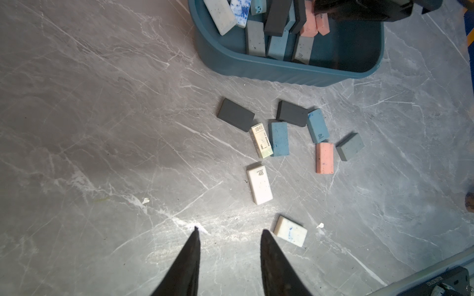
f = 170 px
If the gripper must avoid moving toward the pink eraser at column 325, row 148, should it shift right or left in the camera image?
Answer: Left.
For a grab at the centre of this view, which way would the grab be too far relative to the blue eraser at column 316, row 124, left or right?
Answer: Left.
